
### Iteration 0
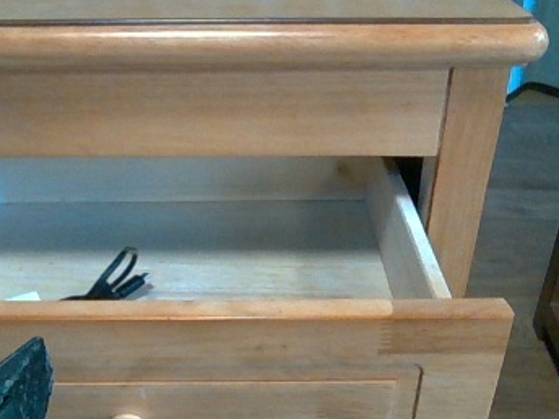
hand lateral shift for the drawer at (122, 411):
left 7.3 cm

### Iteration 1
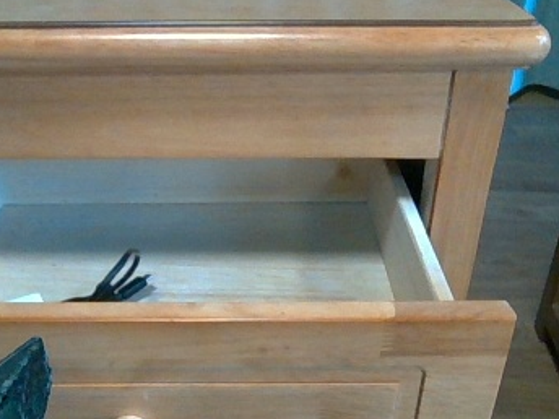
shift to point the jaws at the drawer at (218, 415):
left 2.5 cm, down 18.5 cm
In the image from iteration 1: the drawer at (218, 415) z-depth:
32.8 cm
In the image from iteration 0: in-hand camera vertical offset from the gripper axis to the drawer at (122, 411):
down 18.2 cm
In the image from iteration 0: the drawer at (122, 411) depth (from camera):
32.6 cm
